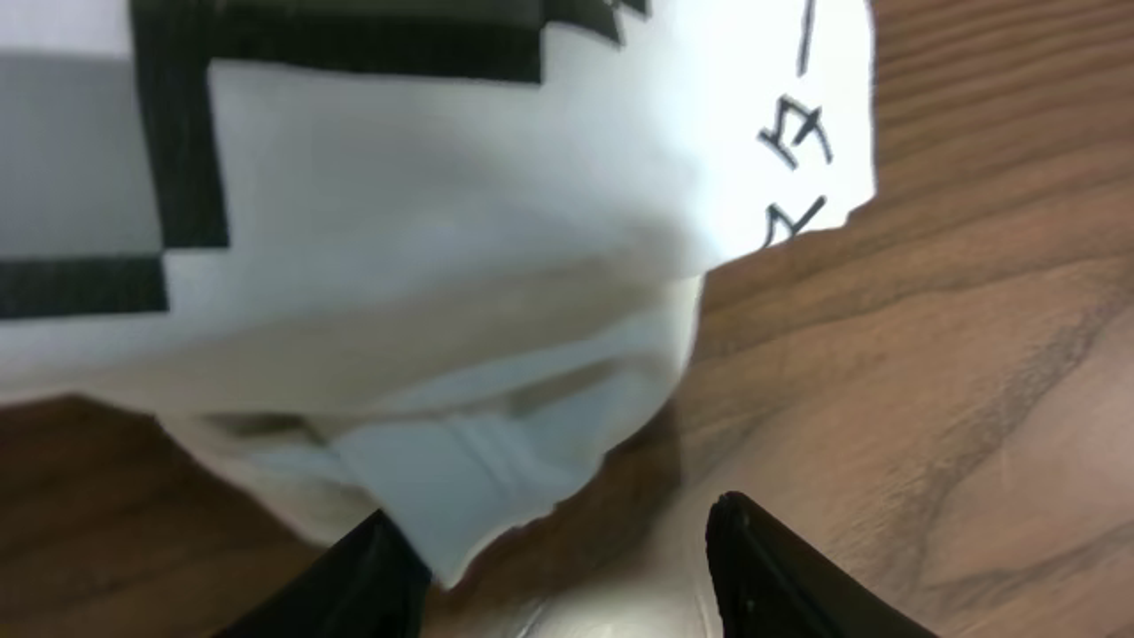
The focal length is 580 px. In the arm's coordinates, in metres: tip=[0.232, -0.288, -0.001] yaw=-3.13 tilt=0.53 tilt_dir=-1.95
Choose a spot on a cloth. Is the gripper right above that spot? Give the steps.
Cloth: at (376, 211)
Where the gripper would land: (555, 507)
Offset right in the image ≈ -0.027 m
Offset up in the image ≈ 0.043 m
Image right, in the arm's axes = (cos(yaw), sin(yaw)) = (cos(-3.13), sin(-3.13)) = (-1.000, -0.012)
Image up, in the arm's axes = (-sin(yaw), cos(yaw)) = (0.012, -1.000)
Move = offset right × image right + offset up × image up = -0.027 × (-1.000, -0.012) + 0.043 × (0.012, -1.000) = (0.028, -0.043) m
Target = tip + move = (0.232, -0.288) + (0.028, -0.043) = (0.260, -0.331) m
Length of the move = √(0.028² + (-0.043)²) = 0.051 m
Lined up (within 0.02 m)? 0.051 ≥ 0.02, so no
